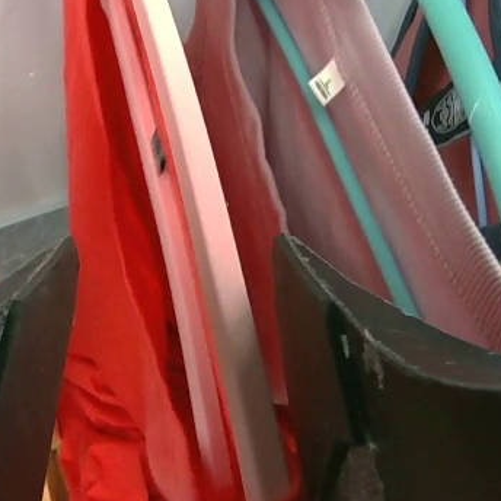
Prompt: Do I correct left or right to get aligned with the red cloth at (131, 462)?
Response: Left.

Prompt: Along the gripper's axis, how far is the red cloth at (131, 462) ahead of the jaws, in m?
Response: ~0.036 m.

